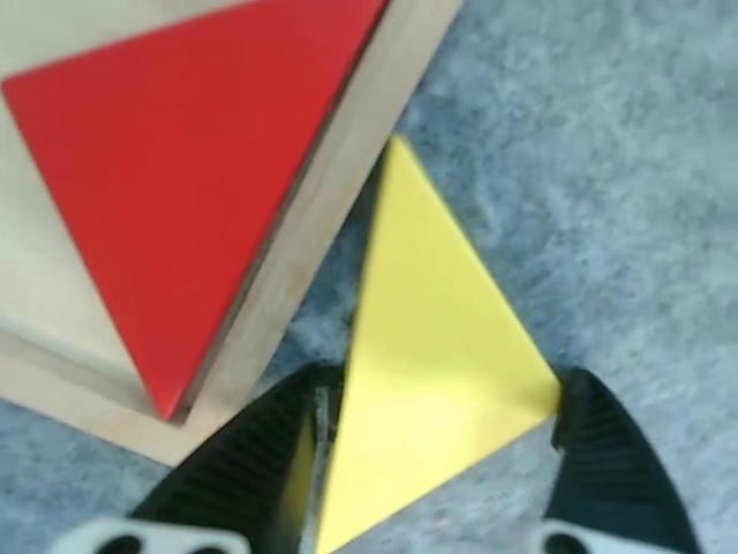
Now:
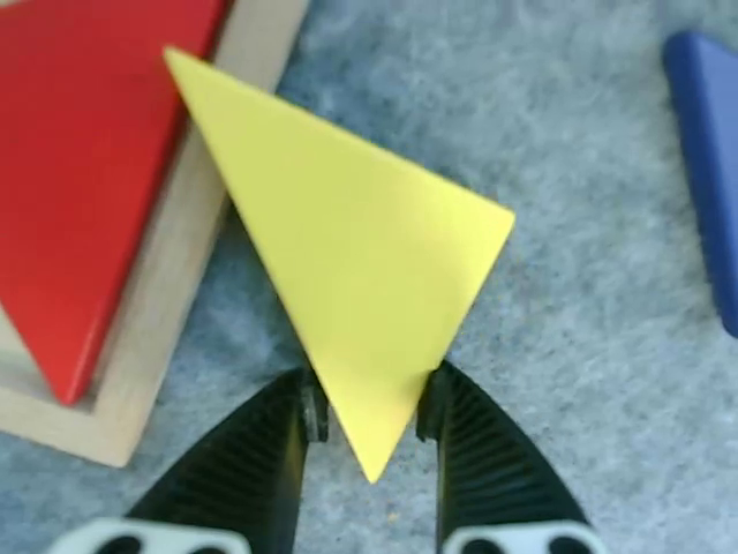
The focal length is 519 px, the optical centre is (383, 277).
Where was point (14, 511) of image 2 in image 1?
[71, 499]
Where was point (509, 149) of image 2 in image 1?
[597, 165]
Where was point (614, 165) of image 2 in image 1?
[706, 186]
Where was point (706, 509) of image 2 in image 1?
out of view
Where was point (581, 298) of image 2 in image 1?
[656, 319]
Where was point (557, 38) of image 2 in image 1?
[661, 51]
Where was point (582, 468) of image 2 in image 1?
hidden
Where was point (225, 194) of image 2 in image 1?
moved
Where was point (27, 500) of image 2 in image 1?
[85, 488]
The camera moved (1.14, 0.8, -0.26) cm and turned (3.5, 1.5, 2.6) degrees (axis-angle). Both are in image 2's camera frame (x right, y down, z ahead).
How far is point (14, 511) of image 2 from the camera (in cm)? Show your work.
In image 1: (71, 499)
Lens distortion: small
Without the rotation = (71, 499) rotated by (-3.5, -1.5, -2.6) degrees = (54, 557)
Parallax in y = 557 - 511 = 46 px
Pixels from centre = 557 - 277 = 280 px
Depth = (focal length × move down - pixels from centre × move ahead) / parallax = (519 × 0.8 - 280 × (-0.26)) / 46 = (415.2 - (-72.8)) / 46 = 488 / 46 = 10.6 cm
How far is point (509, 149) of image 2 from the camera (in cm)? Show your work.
In image 1: (597, 165)
Lens distortion: small
Without the rotation = (597, 165) rotated by (-3.5, -1.5, -2.6) degrees = (574, 190)
Parallax in x = 574 - 509 = 65 px
Pixels from centre = 574 - 383 = 191 px
Depth = (focal length × move right - pixels from centre × move ahead) / parallax = (519 × 1.14 - 191 × (-0.26)) / 65 = (591.66 - (-49.66)) / 65 = 641.32 / 65 = 9.9 cm
